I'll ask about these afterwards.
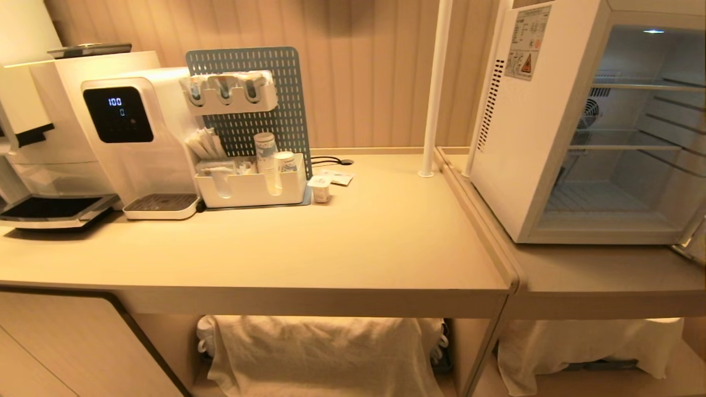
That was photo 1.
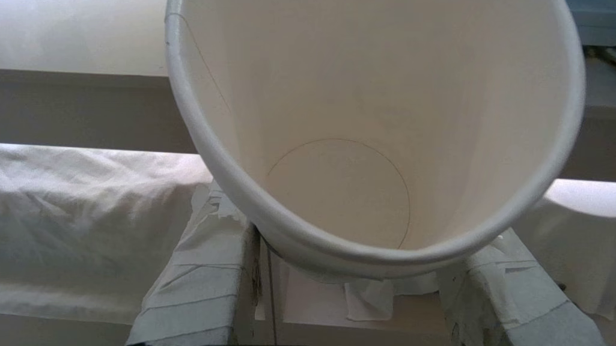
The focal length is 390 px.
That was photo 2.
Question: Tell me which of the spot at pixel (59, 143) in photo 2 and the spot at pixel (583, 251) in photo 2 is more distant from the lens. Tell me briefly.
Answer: It's the spot at pixel (583, 251) in photo 2.

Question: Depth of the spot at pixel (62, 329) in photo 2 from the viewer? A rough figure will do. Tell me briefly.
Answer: Around 79 centimeters.

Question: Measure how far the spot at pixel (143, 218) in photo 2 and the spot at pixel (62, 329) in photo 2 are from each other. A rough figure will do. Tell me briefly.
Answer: That's roughly 33 centimeters.

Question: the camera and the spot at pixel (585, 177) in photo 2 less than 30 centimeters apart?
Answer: no

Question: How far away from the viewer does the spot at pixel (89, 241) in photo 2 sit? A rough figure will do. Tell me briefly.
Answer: It's about 73 centimeters away.

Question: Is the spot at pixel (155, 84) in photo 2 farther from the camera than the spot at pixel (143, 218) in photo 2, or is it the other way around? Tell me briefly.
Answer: My answer is the spot at pixel (143, 218) in photo 2.

